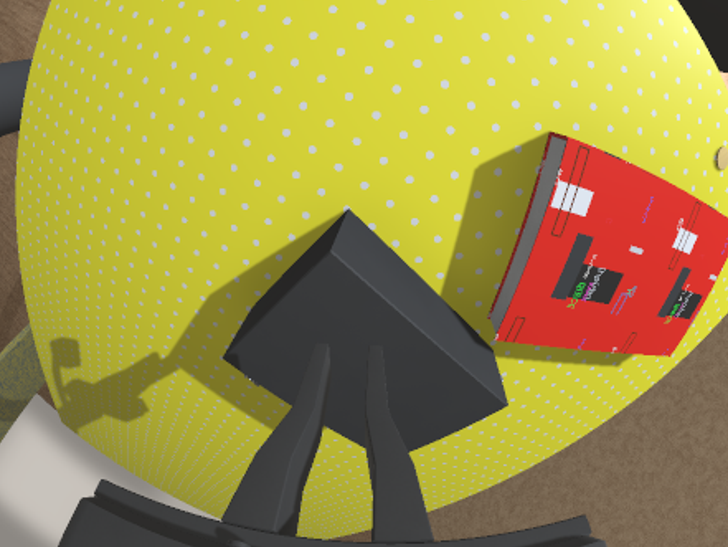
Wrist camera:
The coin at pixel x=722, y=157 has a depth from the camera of 13 centimetres.
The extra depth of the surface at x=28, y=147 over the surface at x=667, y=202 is 4 centimetres.
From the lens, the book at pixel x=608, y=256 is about 16 centimetres away.
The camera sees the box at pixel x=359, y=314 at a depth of 16 centimetres.
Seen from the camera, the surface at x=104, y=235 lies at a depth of 22 centimetres.
